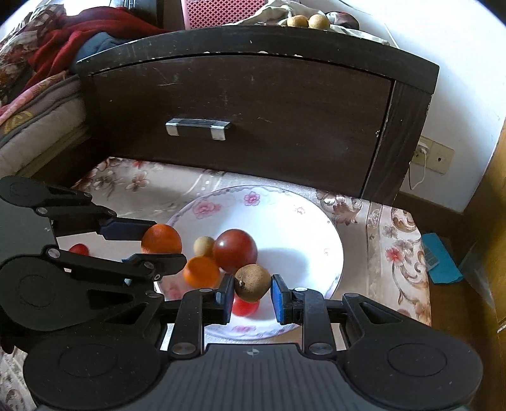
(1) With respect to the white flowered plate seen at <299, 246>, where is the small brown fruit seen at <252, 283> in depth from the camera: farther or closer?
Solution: Closer
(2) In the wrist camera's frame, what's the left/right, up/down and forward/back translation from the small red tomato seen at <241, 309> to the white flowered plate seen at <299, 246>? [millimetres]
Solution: Right by 59 millimetres, up by 46 millimetres and forward by 65 millimetres
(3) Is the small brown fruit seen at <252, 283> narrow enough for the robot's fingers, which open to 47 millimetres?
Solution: Yes
